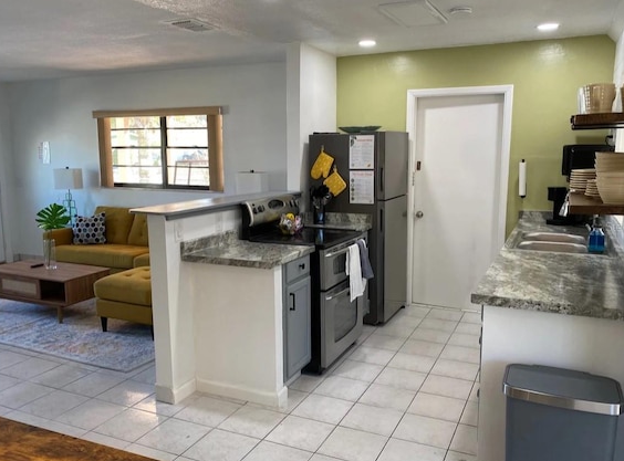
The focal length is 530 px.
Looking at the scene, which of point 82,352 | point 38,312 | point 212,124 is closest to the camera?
point 82,352

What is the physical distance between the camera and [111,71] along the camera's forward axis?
6.14 metres

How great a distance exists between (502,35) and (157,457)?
3883mm

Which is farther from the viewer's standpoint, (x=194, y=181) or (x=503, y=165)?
(x=194, y=181)

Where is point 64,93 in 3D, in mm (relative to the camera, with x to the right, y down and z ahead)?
(-3185, -1767, 6839)

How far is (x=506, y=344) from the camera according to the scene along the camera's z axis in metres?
2.30

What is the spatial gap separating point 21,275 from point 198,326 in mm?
2448

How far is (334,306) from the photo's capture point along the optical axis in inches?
143

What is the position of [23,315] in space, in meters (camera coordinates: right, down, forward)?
(-2.68, 0.79, 4.96)

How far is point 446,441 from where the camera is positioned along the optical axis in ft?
9.22

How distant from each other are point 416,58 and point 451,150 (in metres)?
0.90

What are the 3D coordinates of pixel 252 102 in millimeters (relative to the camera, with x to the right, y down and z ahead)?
(-639, -1386, 5748)

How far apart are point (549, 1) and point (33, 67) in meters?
5.22

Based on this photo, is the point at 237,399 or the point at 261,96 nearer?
the point at 237,399

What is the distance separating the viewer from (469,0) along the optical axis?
325 cm

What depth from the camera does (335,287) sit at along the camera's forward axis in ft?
12.0

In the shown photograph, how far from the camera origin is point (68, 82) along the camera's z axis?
6.80m

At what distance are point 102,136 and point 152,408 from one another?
4503mm

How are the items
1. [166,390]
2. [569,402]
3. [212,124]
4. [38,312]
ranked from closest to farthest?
[569,402] → [166,390] → [38,312] → [212,124]

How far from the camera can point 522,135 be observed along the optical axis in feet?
15.0

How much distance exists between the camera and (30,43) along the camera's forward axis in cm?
445

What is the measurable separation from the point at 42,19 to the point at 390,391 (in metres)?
3.41
